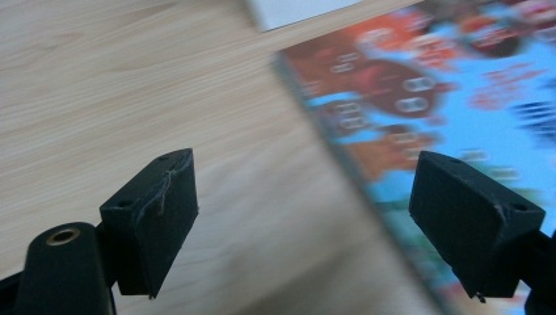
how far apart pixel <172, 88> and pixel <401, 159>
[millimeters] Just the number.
137
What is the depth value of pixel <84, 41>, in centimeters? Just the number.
20.0
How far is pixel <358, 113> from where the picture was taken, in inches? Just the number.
6.0
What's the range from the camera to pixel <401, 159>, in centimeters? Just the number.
13.8
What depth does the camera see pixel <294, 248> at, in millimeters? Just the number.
125
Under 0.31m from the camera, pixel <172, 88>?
yes
